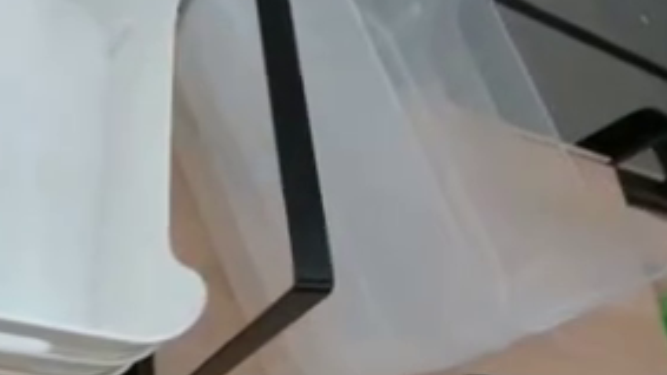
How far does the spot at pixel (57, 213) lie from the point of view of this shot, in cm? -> About 31.9 centimeters.
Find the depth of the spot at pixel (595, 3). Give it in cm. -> About 317.4 centimeters.
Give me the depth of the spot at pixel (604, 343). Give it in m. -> About 0.499 meters.
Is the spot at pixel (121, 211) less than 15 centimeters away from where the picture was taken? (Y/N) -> N.
